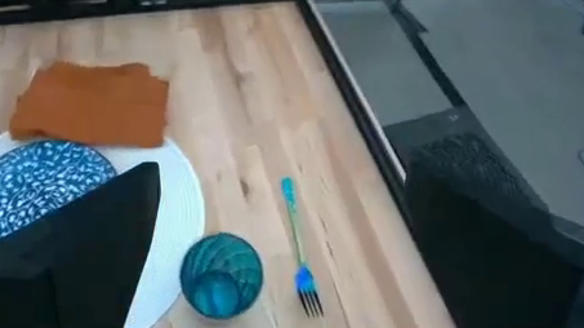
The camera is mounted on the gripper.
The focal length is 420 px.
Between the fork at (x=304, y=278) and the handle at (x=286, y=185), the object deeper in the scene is the handle.
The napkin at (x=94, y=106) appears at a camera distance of 27 inches.
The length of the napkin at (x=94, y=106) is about 9 inches.
